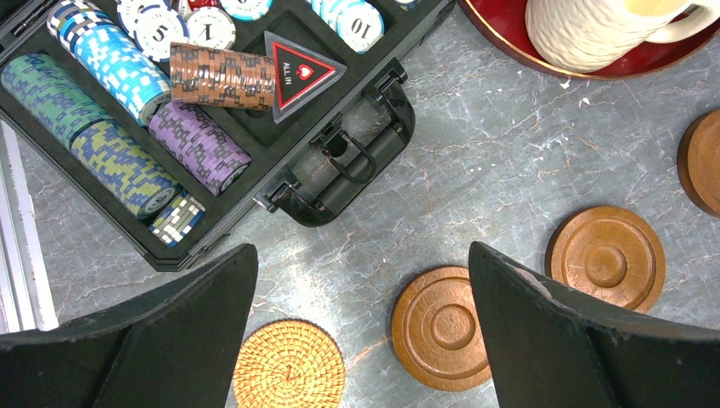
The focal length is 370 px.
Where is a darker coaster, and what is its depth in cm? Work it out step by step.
Pixel: (698, 152)
Endpoints: (698, 118), (698, 206)
Size in the image = 206 - 118 = 88 px
Physical size: about 8.3 cm
Depth = focal length * physical size / size in the image = 370 * 8.3 / 88 = 34.9 cm
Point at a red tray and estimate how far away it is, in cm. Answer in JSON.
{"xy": [496, 16], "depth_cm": 34.2}
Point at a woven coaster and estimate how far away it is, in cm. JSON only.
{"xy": [289, 376], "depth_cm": 31.8}
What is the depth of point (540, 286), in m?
0.10
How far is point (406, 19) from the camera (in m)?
0.29
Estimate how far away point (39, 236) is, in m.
0.32
